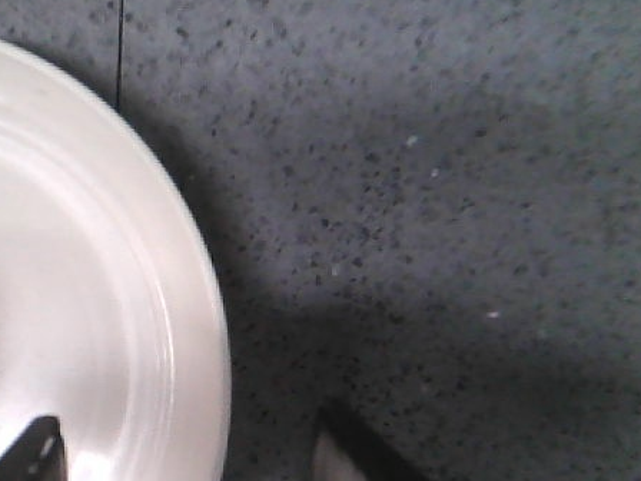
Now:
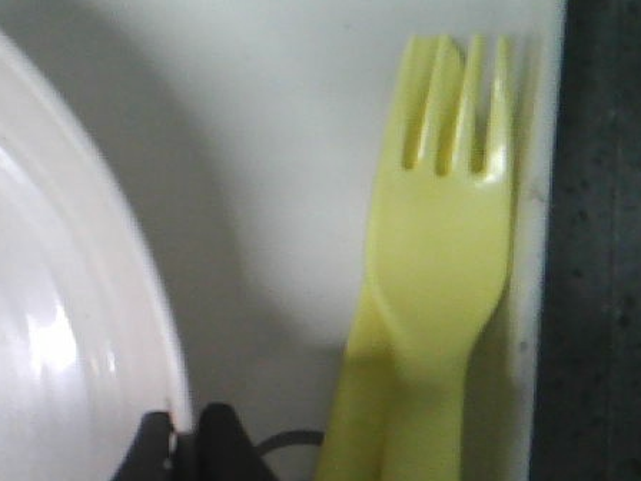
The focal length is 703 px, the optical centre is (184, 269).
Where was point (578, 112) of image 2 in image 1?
out of view
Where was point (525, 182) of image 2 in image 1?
out of view
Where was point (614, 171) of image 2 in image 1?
out of view
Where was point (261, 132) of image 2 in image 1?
out of view
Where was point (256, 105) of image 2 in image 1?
out of view
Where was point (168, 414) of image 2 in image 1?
on the gripper
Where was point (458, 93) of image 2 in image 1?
out of view
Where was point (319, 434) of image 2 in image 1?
out of view
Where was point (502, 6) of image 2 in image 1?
out of view
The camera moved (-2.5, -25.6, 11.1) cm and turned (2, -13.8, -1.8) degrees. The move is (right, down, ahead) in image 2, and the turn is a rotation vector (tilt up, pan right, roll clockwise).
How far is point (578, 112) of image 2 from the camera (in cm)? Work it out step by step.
In image 1: out of view, so can't triangulate
Depth by eye ≈ 13.5 cm
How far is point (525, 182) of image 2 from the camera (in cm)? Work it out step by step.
In image 1: out of view, so can't triangulate
Depth by eye ≈ 12.3 cm
